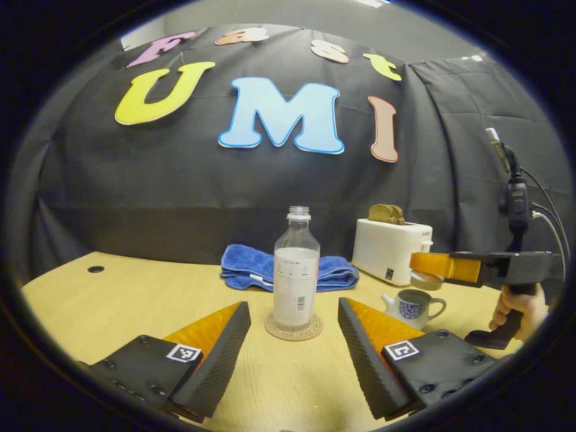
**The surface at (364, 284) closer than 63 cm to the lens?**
yes

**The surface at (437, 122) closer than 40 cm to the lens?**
no

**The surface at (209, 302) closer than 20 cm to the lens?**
no

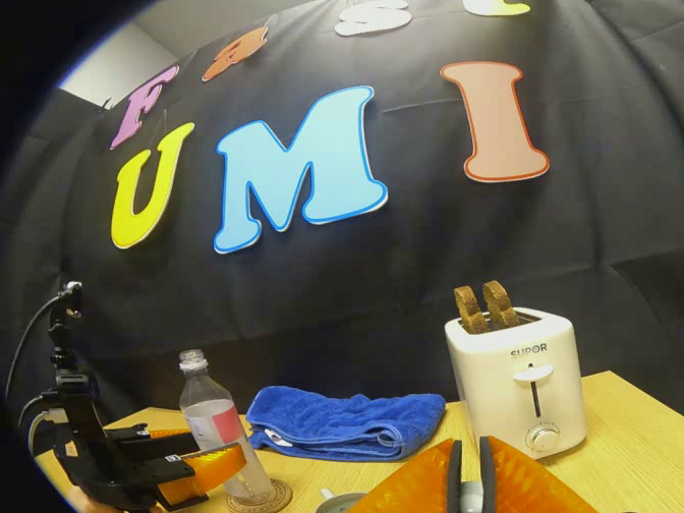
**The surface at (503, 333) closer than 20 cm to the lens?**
no

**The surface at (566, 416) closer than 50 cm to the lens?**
yes

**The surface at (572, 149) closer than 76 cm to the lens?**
yes

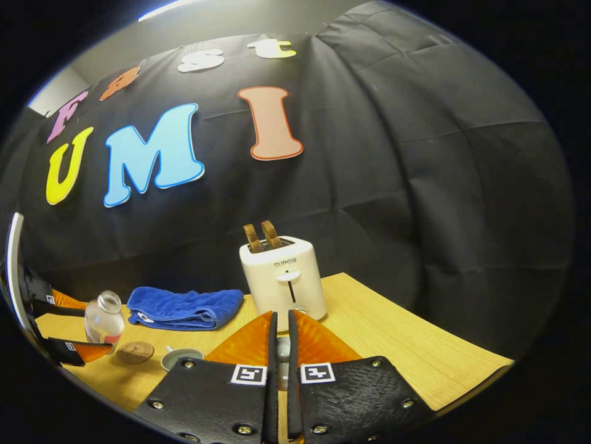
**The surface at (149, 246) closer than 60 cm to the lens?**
yes

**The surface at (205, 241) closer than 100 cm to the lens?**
yes

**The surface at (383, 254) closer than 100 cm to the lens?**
yes

